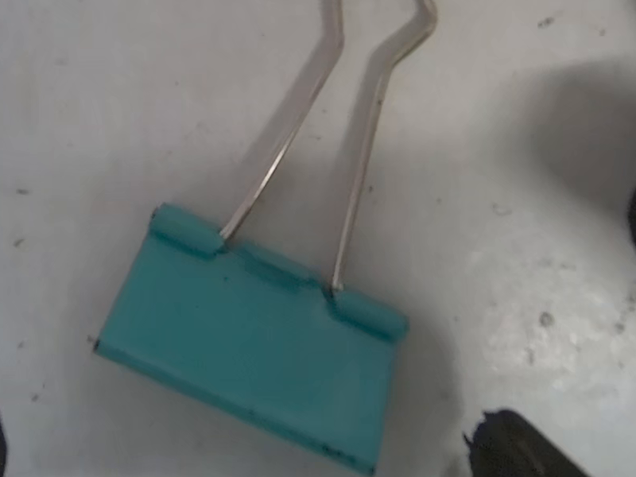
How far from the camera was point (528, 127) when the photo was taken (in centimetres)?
10.5

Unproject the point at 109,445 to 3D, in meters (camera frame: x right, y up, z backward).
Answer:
(-0.044, -0.039, -0.115)

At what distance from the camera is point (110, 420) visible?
0.114m

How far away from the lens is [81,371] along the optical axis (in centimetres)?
11.1

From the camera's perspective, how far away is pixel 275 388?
0.319 ft

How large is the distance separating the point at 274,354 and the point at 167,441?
3.4 cm

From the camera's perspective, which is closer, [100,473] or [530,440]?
[530,440]

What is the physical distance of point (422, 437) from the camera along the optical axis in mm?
119

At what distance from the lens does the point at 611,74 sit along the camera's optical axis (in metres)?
0.103

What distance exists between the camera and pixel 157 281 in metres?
0.097

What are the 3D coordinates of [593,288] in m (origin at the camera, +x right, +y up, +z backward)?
(0.051, -0.007, -0.113)

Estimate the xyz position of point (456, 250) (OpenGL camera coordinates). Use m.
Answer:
(0.026, -0.001, -0.110)

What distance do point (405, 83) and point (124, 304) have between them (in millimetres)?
64

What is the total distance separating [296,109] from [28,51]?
0.180ft

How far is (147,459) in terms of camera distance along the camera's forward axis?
11.6cm

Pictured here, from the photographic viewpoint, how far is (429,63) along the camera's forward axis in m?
0.101

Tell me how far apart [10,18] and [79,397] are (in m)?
0.074

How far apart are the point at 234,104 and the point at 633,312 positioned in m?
0.085

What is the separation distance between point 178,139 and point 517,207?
0.066 meters
